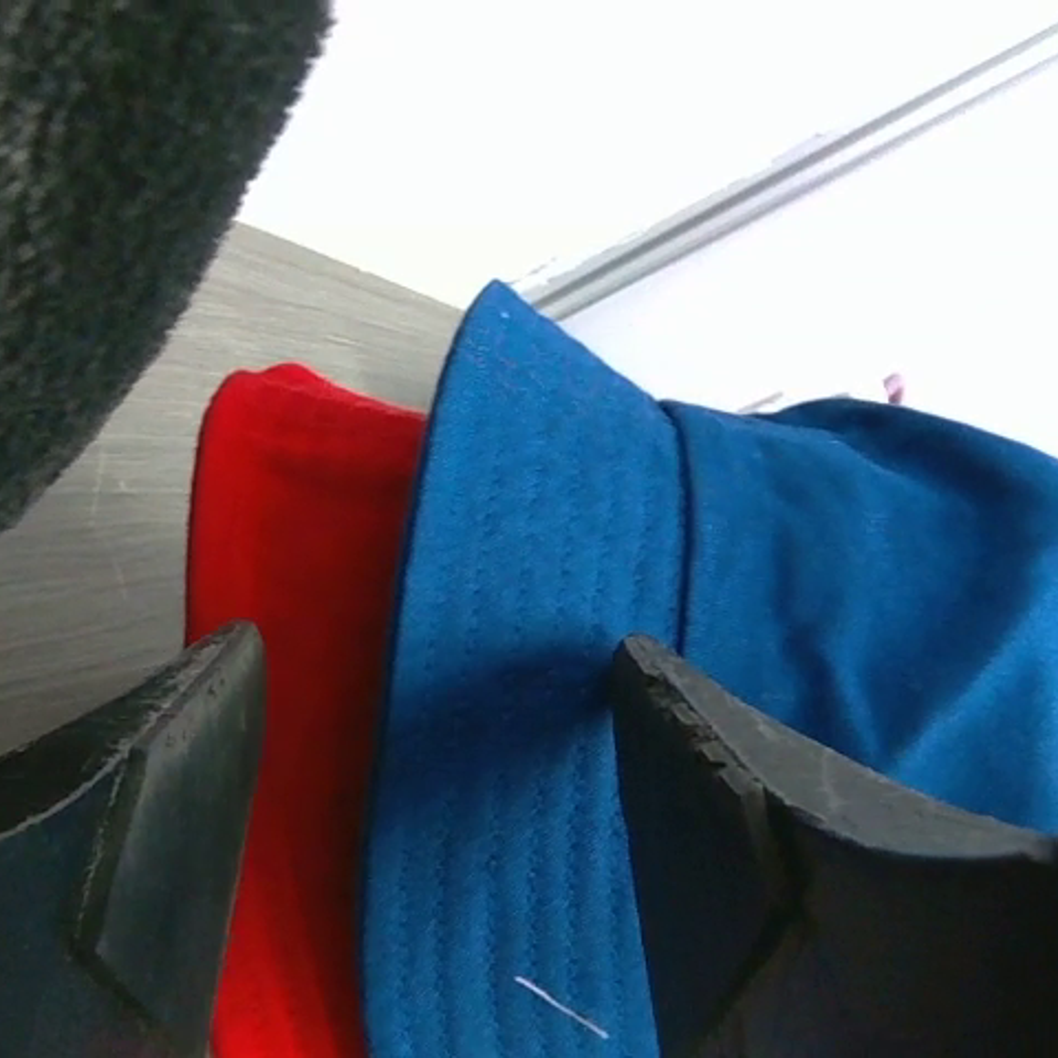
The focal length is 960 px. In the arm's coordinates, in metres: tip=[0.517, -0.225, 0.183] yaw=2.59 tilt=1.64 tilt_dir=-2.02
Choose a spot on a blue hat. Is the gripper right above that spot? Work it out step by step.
Blue hat: at (865, 556)
Spot straight below the gripper: (431, 648)
Error right in the picture ≈ 0.044 m
Error up in the picture ≈ 0.021 m
Picture right, in the arm's axes = (cos(yaw), sin(yaw)) = (cos(2.59), sin(2.59)) = (-0.852, 0.524)
Picture up, in the arm's axes = (-sin(yaw), cos(yaw)) = (-0.524, -0.852)
Move = error right × picture right + error up × picture up = 0.044 × (-0.852, 0.524) + 0.021 × (-0.524, -0.852) = (-0.048, 0.005) m
New position = tip + move = (0.517, -0.225) + (-0.048, 0.005) = (0.469, -0.220) m
Distance to move = √((-0.048)² + 0.005²) = 0.048 m
Lined up (within 0.02 m)? 0.048 ≥ 0.02, so no
